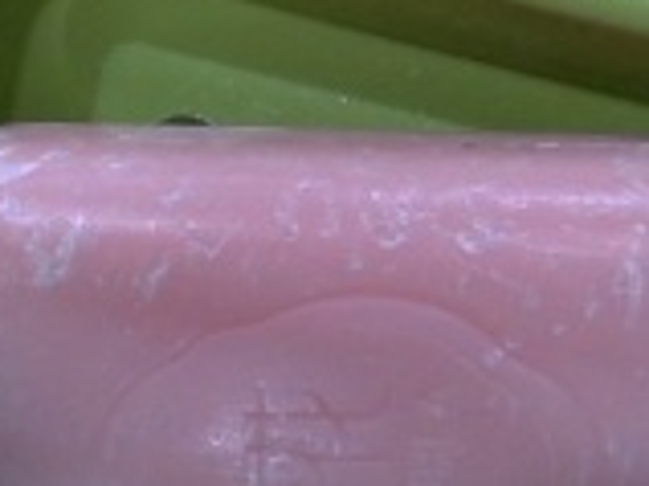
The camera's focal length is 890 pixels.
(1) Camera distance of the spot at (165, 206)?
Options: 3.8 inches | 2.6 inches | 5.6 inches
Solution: 2.6 inches
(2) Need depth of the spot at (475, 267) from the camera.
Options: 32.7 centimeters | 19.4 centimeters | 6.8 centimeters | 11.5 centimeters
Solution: 6.8 centimeters
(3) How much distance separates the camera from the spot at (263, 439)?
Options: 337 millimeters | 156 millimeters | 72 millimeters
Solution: 72 millimeters
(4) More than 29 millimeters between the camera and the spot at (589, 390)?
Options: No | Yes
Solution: Yes
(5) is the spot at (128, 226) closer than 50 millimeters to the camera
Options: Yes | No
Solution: No
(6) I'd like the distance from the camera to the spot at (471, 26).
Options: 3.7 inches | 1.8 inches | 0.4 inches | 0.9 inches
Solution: 3.7 inches
